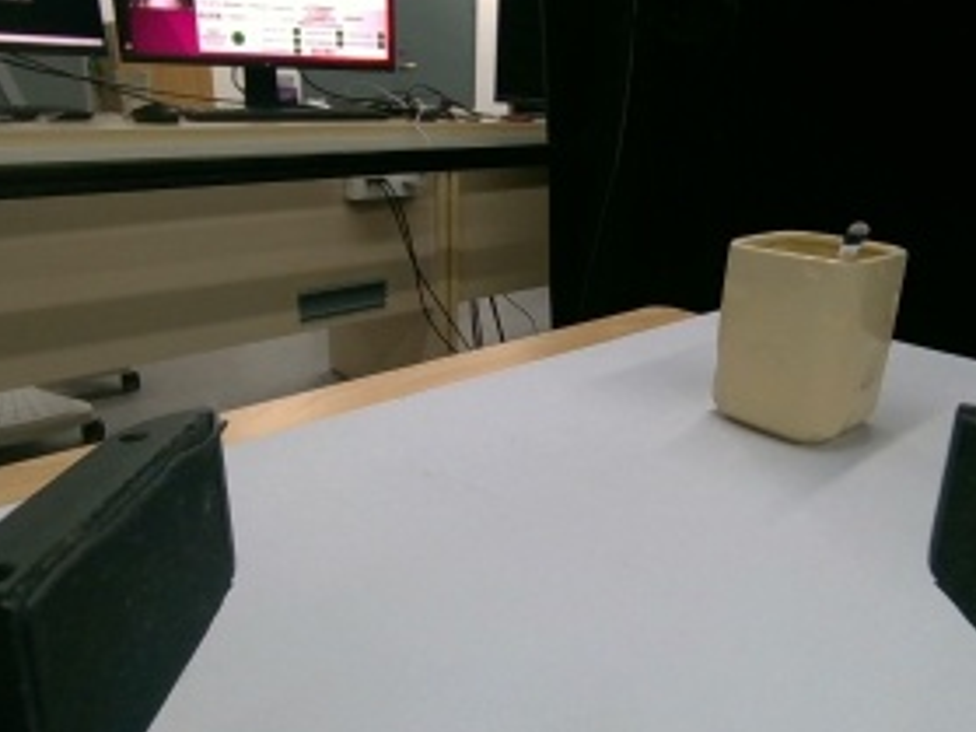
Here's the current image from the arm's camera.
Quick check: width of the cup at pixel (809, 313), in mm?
About 95 mm.
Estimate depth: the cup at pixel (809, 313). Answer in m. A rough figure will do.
About 0.41 m.
